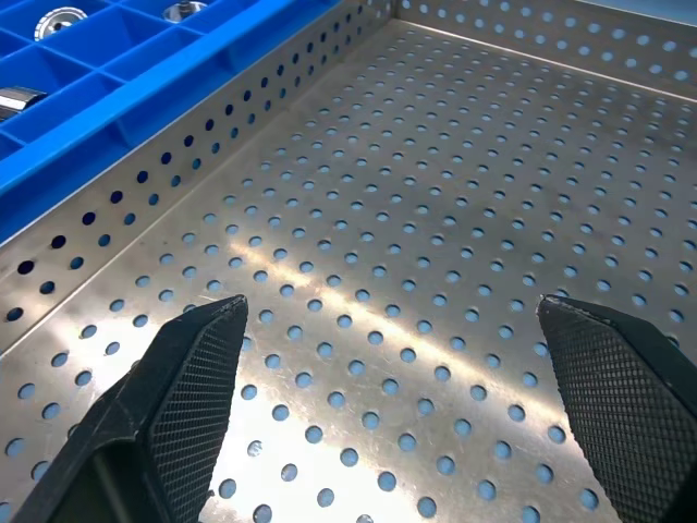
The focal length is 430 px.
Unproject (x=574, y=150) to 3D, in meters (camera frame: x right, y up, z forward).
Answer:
(0.156, 0.073, 0.287)

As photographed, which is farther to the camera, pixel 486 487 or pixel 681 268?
pixel 681 268

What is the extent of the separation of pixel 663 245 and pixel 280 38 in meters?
0.263

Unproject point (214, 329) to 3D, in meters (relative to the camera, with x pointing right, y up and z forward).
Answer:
(-0.024, -0.013, 0.081)

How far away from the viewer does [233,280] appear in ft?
0.751

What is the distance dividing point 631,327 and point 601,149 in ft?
0.849

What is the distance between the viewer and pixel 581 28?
1.051 feet

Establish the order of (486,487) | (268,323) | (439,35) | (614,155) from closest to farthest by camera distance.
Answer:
(486,487), (268,323), (614,155), (439,35)

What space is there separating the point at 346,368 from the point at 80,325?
134mm

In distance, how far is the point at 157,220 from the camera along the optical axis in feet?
0.805

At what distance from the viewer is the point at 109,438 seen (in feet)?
0.185

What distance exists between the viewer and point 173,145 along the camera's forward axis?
0.761 ft

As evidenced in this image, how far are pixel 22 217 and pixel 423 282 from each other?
0.187 m

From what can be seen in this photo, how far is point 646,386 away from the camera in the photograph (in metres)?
0.067

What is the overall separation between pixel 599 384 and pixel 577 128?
0.913ft

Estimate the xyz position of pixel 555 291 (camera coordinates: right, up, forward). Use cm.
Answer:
(11.2, -1.7, 22.4)

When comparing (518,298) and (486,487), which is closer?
(486,487)

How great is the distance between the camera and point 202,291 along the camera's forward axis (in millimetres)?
225

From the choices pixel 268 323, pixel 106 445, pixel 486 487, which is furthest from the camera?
pixel 268 323

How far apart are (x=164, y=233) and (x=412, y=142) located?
0.170m

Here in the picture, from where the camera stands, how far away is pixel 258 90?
0.892ft

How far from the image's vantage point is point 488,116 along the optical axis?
12.25 inches
